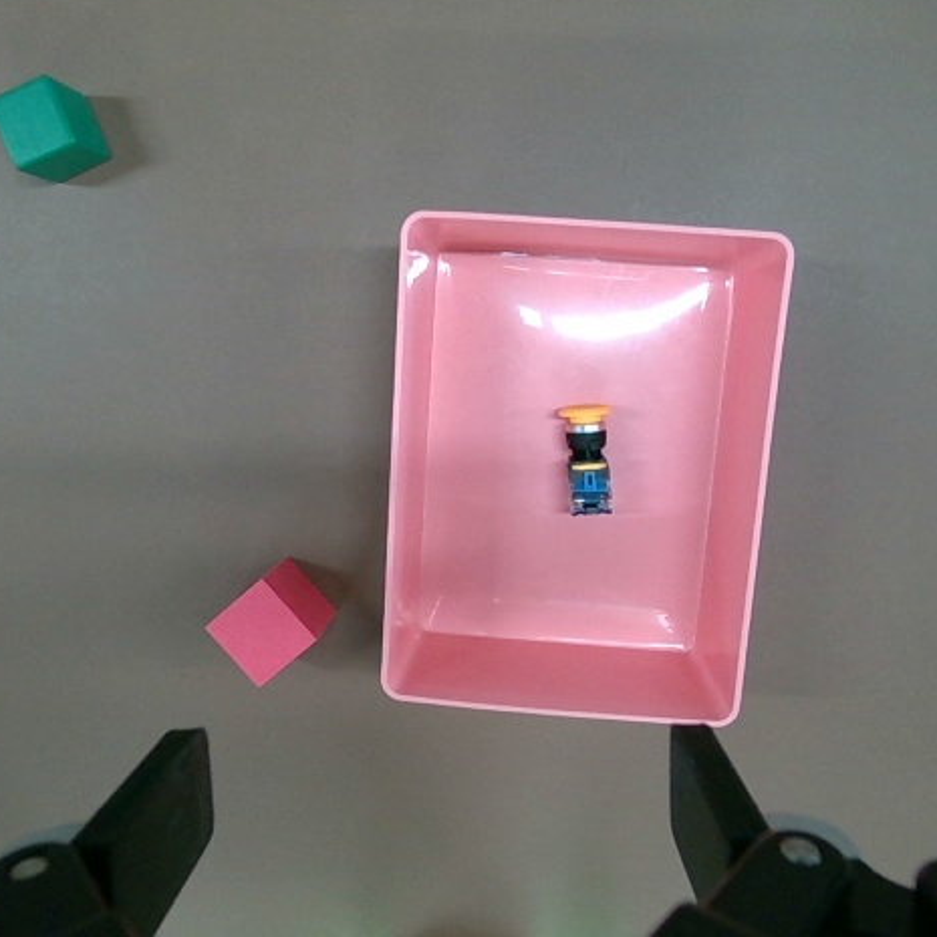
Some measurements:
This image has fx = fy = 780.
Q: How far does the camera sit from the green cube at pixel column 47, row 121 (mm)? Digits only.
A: 529
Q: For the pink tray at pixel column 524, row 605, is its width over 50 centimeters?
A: No.
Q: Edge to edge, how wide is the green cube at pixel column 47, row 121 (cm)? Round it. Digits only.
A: 6
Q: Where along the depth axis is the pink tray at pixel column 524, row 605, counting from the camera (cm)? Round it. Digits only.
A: 61
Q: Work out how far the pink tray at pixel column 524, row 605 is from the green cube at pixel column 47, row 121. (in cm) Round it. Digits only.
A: 49
